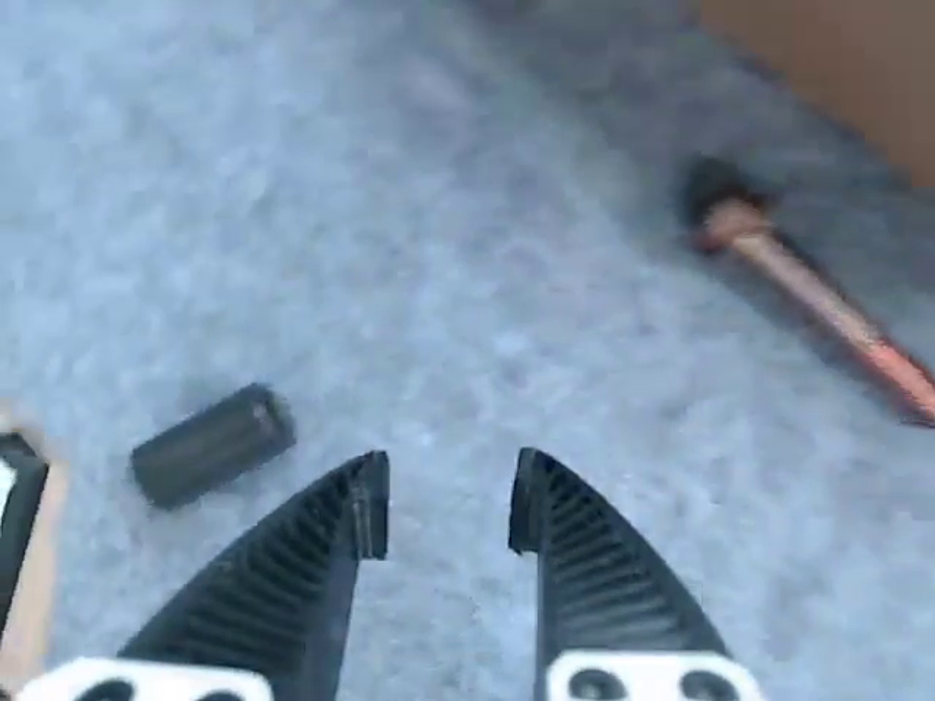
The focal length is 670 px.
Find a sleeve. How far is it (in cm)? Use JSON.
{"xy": [212, 443], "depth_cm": 14.9}
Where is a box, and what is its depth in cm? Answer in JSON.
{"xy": [833, 59], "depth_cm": 13.6}
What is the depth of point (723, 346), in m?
0.159
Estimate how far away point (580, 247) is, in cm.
15.9
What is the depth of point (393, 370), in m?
0.161
